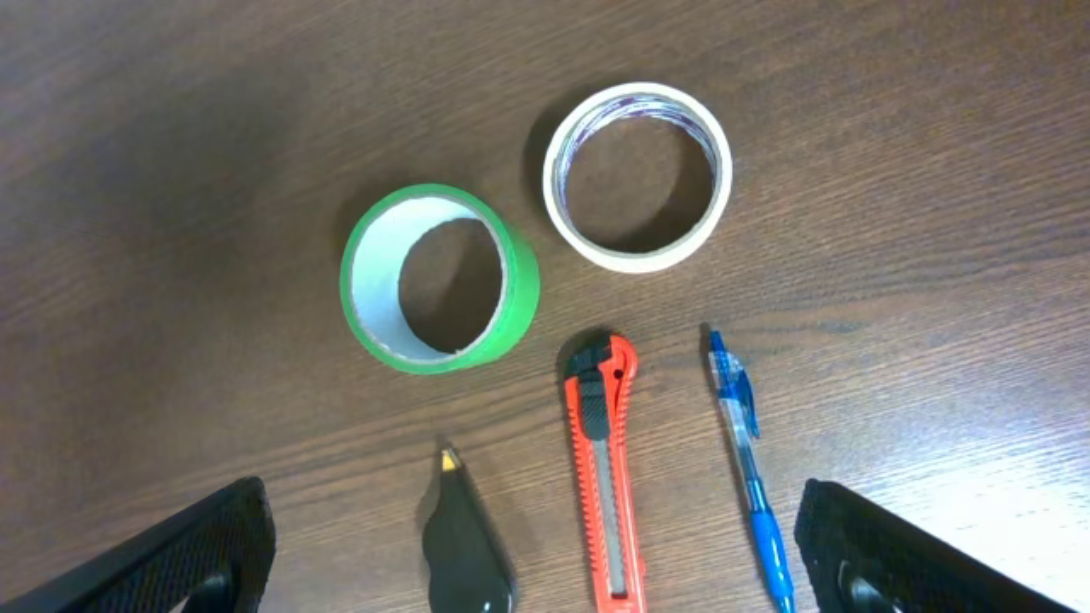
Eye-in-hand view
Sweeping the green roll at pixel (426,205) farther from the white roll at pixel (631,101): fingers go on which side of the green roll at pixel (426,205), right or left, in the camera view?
right

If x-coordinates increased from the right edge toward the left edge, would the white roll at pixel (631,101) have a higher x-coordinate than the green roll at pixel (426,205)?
no

